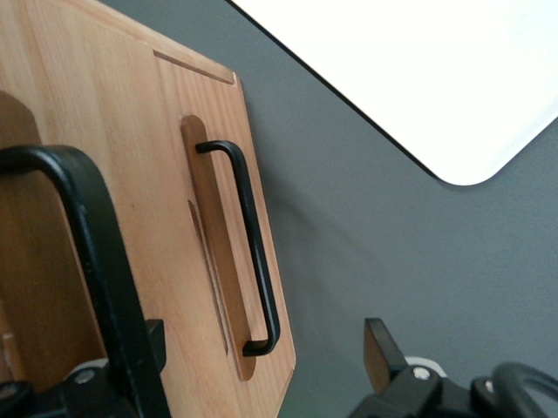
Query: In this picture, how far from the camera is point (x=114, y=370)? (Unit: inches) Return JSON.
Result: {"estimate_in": 4.2}
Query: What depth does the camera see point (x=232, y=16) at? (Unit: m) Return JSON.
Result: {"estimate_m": 0.352}
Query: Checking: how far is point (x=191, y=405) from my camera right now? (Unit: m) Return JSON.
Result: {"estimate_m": 0.195}
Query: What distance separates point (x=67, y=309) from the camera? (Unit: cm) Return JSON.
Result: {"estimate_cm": 12.8}
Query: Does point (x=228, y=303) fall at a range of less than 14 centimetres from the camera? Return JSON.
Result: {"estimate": false}
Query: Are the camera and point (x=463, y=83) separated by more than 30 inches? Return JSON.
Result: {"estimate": false}
